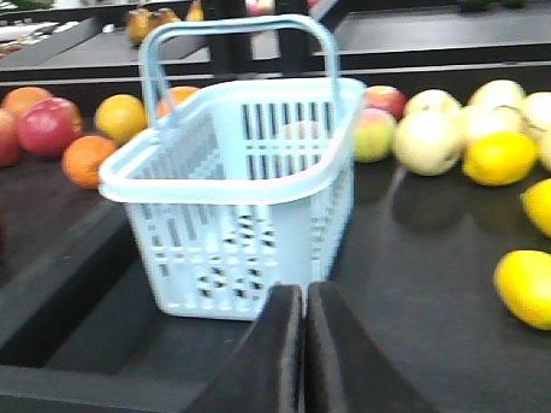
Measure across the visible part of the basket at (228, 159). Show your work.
Actual size ≈ 26.6 cm
Edges: (211, 316), (245, 18)
Apparent size = √((245 - 211)² + (316 - 18)²) = 300 px
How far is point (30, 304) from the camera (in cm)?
49.3
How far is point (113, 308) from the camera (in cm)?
57.0
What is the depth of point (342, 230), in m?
0.65
